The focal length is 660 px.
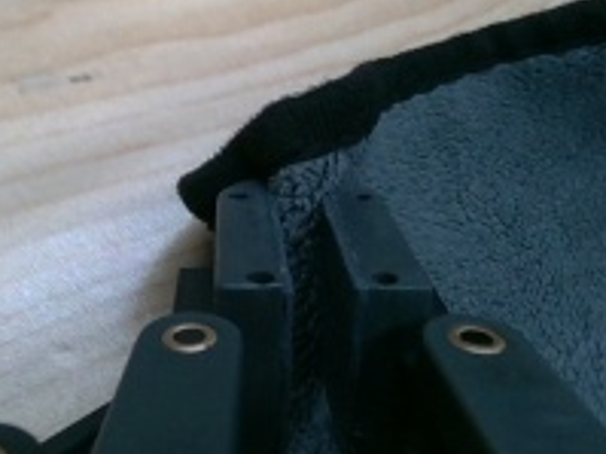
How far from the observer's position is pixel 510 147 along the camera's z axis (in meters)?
0.165

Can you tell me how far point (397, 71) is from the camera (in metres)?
0.134

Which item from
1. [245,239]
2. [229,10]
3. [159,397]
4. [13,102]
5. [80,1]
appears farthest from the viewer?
[229,10]

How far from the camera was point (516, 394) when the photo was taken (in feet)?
0.213

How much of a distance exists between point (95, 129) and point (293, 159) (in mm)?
56

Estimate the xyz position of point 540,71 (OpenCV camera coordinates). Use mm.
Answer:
(55, -36, 159)

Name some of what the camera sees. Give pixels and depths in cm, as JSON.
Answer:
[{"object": "cloth", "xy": [570, 211], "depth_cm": 17.1}]

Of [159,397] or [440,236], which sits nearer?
[159,397]

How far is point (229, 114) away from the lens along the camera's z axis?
0.155 meters

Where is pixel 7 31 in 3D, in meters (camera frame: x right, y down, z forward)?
(-0.067, -0.044, 0.141)

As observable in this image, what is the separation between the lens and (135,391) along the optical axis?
0.061m

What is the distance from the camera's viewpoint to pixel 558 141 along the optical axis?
0.170 m

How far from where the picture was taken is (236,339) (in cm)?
7.1

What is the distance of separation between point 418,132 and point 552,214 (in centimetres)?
4.7

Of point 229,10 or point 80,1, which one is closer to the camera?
point 80,1

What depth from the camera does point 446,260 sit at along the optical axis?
140mm

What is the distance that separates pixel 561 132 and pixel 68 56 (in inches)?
4.74

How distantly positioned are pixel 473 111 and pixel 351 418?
0.312 feet
